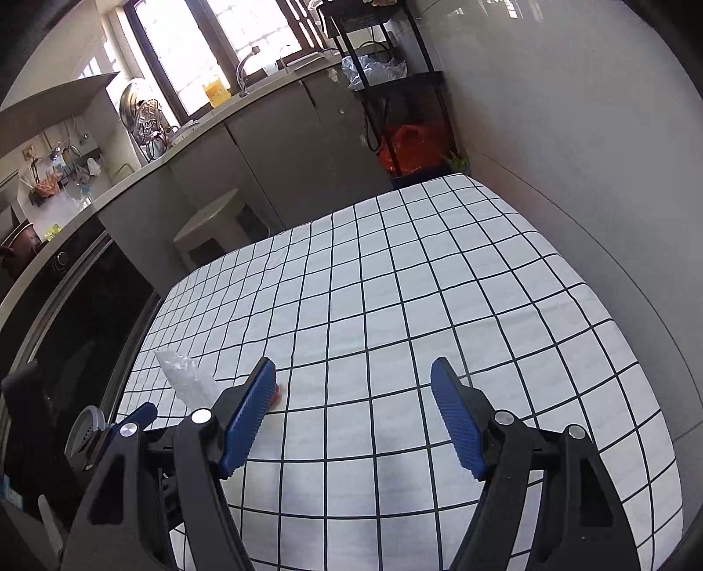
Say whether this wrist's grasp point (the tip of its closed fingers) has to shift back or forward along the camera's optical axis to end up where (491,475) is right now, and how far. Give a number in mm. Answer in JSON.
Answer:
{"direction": "back", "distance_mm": 75}

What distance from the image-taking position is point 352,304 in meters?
0.29

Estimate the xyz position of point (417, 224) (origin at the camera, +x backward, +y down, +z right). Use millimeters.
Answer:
(-342, -100, 85)

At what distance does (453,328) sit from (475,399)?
144 millimetres

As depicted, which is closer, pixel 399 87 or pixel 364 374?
pixel 364 374

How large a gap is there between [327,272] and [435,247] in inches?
5.36

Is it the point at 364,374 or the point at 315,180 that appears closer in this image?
the point at 364,374

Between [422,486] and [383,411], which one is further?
[383,411]

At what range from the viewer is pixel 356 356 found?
237 mm

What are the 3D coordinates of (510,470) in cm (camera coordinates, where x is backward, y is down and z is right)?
(-5.0, 4.4, 4.1)

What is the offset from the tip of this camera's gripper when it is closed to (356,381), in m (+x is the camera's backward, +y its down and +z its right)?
(-0.091, 0.032, 0.002)

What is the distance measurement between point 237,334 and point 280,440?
167 millimetres

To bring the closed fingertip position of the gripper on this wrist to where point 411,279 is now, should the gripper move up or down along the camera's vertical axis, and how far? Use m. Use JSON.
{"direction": "up", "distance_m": 0.057}

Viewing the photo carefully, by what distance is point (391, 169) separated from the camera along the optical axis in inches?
28.83

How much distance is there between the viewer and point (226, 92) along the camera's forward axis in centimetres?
115.6

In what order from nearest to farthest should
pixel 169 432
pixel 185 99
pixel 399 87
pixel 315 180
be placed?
pixel 169 432
pixel 399 87
pixel 315 180
pixel 185 99

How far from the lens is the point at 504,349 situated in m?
0.19

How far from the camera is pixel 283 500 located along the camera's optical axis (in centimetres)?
16.3

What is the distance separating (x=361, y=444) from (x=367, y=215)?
0.32m

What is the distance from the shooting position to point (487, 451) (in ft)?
0.20

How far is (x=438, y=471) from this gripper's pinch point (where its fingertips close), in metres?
0.10

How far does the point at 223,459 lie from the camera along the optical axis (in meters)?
0.06

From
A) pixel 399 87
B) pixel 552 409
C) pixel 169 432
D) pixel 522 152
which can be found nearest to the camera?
pixel 169 432

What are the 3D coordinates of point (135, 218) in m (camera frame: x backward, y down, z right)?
(-0.719, -0.296, -0.798)

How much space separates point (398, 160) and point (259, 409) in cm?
72.8

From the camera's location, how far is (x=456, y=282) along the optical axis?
9.89 inches

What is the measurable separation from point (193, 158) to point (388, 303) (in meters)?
1.16
